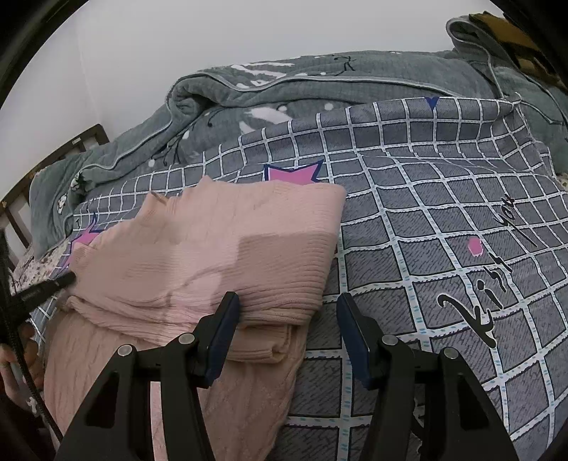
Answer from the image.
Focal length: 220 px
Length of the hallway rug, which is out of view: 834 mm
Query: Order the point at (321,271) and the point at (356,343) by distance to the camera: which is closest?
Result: The point at (356,343).
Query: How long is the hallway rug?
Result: 834 mm
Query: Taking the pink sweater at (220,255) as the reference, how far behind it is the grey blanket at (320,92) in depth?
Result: 13.1 centimeters.
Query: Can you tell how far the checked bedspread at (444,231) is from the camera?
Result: 14.3 centimeters, roughly.
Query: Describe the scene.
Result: A pink garment lies partly folded on a bed with a dark checked cover, with a bunched grey blanket behind it. Black gripper fingers reach in from the bottom edge, and more dark gripper parts show at the left. A pale wall is in the background.
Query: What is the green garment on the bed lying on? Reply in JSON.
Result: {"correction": "the garment is pink, not green", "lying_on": "a dark checked bed cover"}
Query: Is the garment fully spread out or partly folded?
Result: Partly folded
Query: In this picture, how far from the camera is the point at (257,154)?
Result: It's roughly 32.1 centimeters from the lens.
